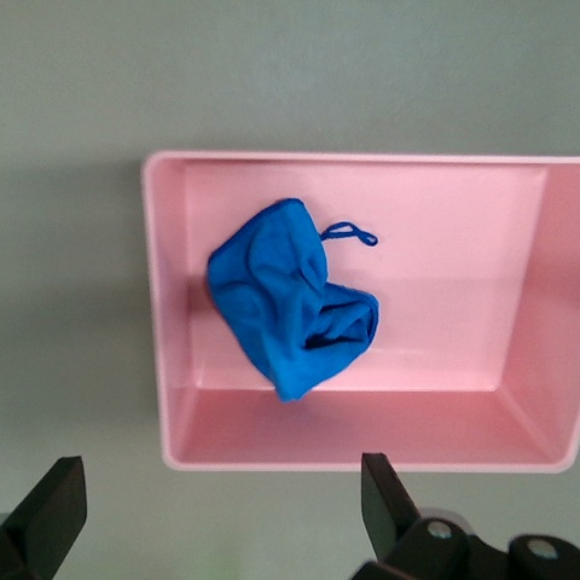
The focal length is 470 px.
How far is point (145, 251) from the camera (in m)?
0.407
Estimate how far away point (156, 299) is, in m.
0.316
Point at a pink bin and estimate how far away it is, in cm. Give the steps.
Location: (499, 268)
Edges: (388, 454), (391, 155)
Size in the image = sqrt((391 - 388)**2 + (454 - 155)**2) = 299 px
Actual size ~ 24.6 cm
Distance from the camera = focal length * actual size / size in the image = 470 * 24.6 / 299 = 38.7 cm
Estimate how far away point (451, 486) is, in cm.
49.9
